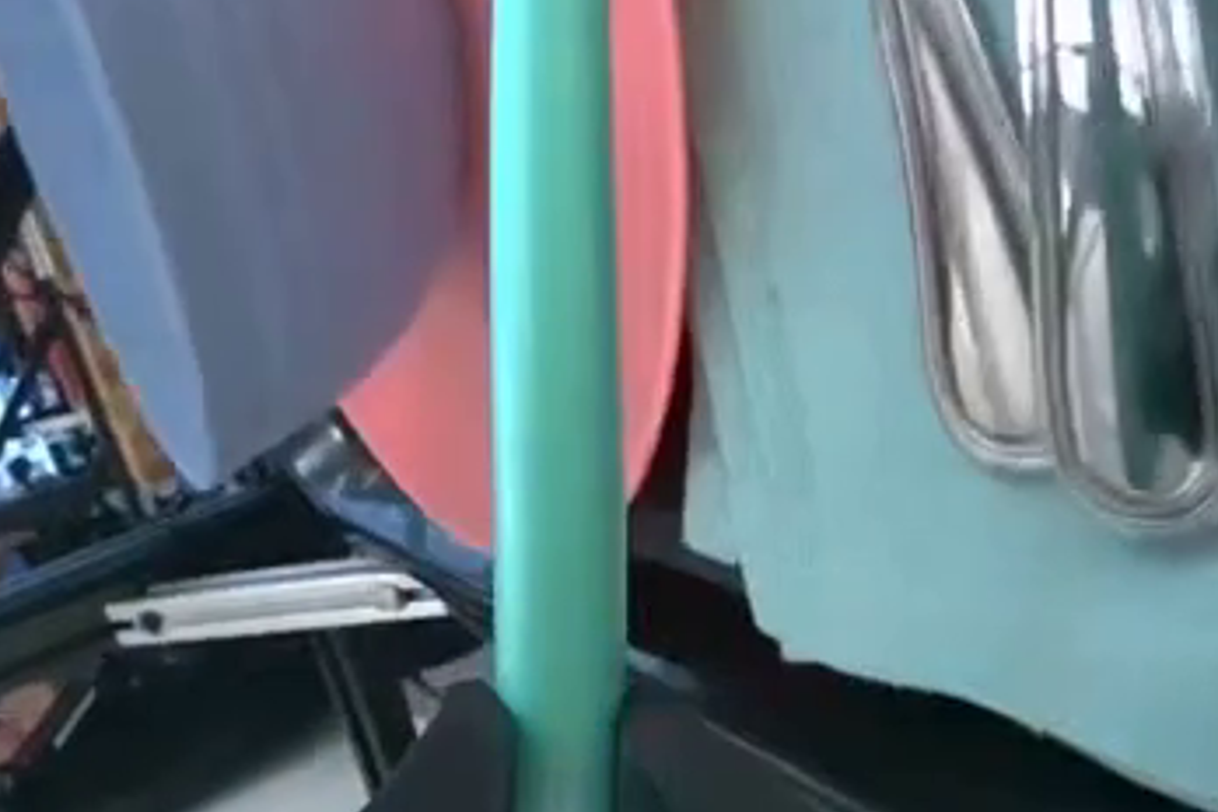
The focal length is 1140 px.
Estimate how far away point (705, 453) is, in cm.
19.0
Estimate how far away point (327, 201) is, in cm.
18.3
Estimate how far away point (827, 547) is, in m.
0.171
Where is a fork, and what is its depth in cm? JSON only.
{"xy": [1076, 246], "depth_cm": 11.2}
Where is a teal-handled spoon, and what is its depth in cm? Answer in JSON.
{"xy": [554, 348], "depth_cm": 10.2}
